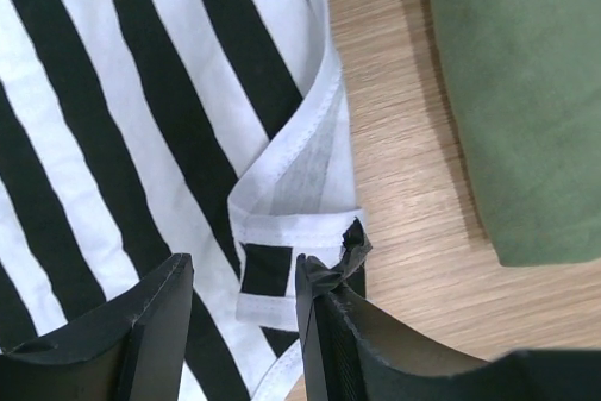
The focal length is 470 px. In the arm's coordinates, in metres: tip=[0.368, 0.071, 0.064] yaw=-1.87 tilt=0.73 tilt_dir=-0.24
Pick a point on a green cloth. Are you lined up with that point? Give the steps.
Green cloth: pixel (530, 5)
Where the gripper would land if lowered straight down: (249, 242)
Offset right in the image ~ 0.089 m
Offset up in the image ~ 0.084 m
Image right, in the arm's axes = (cos(yaw), sin(yaw)) = (cos(-1.87), sin(-1.87)) = (-0.295, -0.956)
Image up, in the arm's axes = (-sin(yaw), cos(yaw)) = (0.956, -0.295)
Move = offset right * image right + offset up * image up = 0.089 * (-0.295, -0.956) + 0.084 * (0.956, -0.295) = (0.054, -0.110) m
Target = tip + move = (0.368, 0.071) + (0.054, -0.110) = (0.422, -0.039) m
Length of the move = sqrt(0.054**2 + (-0.110)**2) = 0.123 m
Lined up (within 0.02 m)? 0.123 >= 0.02, so no
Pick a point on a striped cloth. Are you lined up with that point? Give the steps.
Striped cloth: pixel (99, 101)
Where the gripper would land if lowered straight down: (249, 242)
Offset right in the image ~ -0.064 m
Offset up in the image ~ 0.057 m
Image right, in the arm's axes = (cos(yaw), sin(yaw)) = (cos(-1.87), sin(-1.87)) = (-0.295, -0.956)
Image up, in the arm's axes = (-sin(yaw), cos(yaw)) = (0.956, -0.295)
Move = offset right * image right + offset up * image up = -0.064 * (-0.295, -0.956) + 0.057 * (0.956, -0.295) = (0.073, 0.044) m
Target = tip + move = (0.368, 0.071) + (0.073, 0.044) = (0.441, 0.115) m
Length of the move = sqrt(0.073**2 + 0.044**2) = 0.085 m
Lined up (within 0.02 m)? 0.085 >= 0.02, so no
